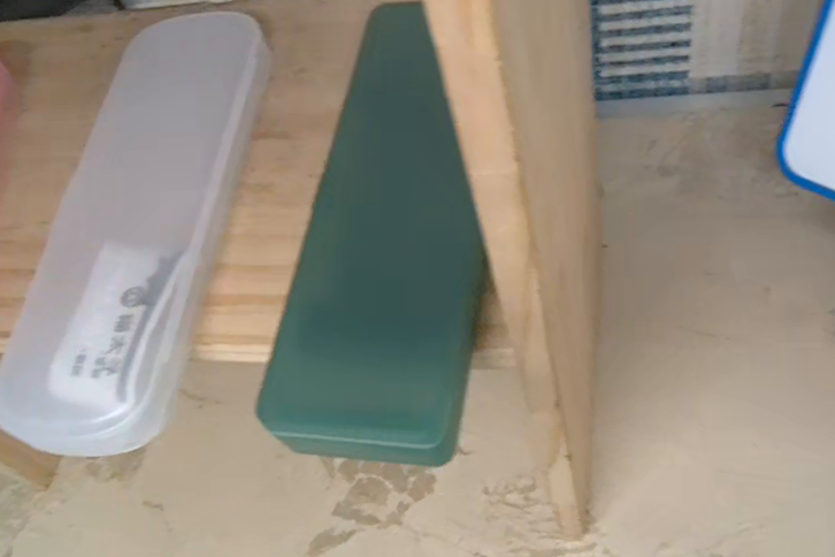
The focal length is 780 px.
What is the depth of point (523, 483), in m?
0.496
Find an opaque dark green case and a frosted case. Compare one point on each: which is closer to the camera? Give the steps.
Opaque dark green case: pixel (378, 229), depth ≈ 30.5 cm
Frosted case: pixel (133, 229), depth ≈ 34.0 cm
Comparison: 30.5 < 34.0
Answer: opaque dark green case
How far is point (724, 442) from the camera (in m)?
0.479
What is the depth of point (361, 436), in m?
0.267
